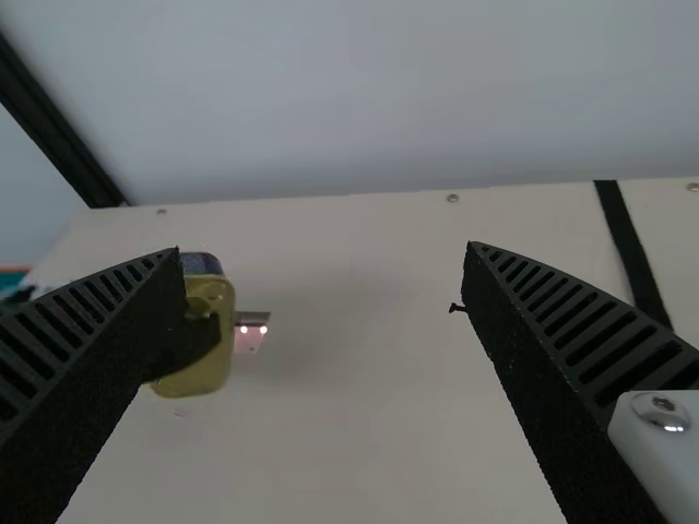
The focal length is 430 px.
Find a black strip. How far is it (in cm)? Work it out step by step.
Pixel: (25, 100)
Opposite edges: (33, 140), (64, 118)
Apparent span = sqrt((64 - 33)^2 + (140 - 118)^2) = 38 px
Physical span ≈ 5.8 cm
Depth = focal length * physical span / apparent span = 430 * 5.8 / 38 = 65.6 cm
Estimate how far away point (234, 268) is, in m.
0.539
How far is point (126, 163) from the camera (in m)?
0.704
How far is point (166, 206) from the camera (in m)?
0.673
